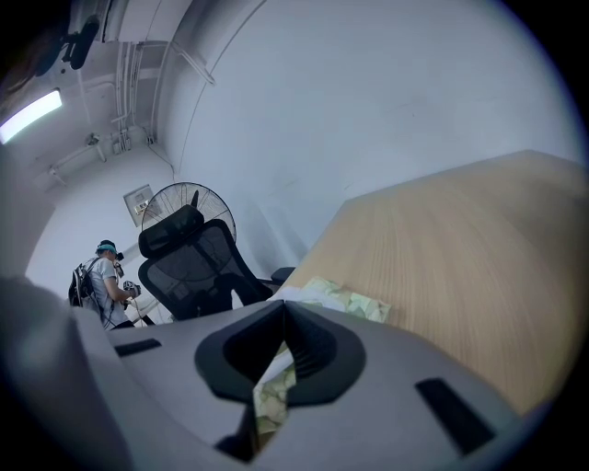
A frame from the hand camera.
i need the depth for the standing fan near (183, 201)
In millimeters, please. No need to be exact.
845 millimeters from the camera.
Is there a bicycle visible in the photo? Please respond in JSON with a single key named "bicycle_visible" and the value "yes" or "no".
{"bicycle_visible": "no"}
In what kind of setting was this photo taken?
The photo was taken indoors, in a room with plain pale walls and exposed pipes along the ceiling.
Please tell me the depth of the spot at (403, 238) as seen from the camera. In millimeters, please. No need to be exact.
228 millimeters from the camera.
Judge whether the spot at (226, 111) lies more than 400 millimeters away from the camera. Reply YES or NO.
YES
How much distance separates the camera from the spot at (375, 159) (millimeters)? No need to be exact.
513 millimeters or so.
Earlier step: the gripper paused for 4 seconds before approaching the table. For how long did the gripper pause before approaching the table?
The gripper paused for 4 seconds.
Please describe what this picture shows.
A wide-angle view past a gripper shows a wooden surface with a pale green patterned item near its edge, a black mesh-backed chair, a large round fan, and a person wearing a backpack in the background.
